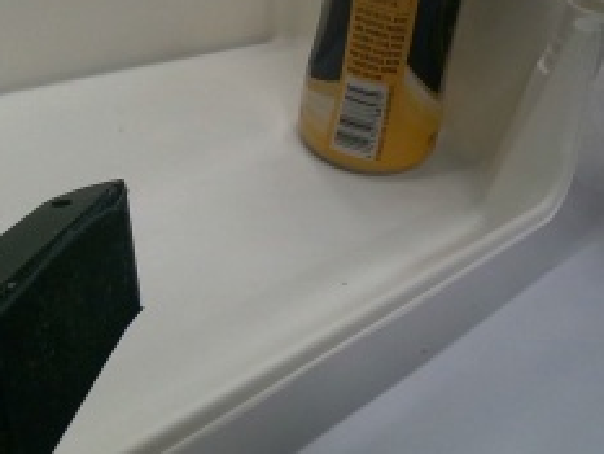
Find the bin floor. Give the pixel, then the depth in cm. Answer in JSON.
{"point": [219, 206], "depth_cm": 21.2}
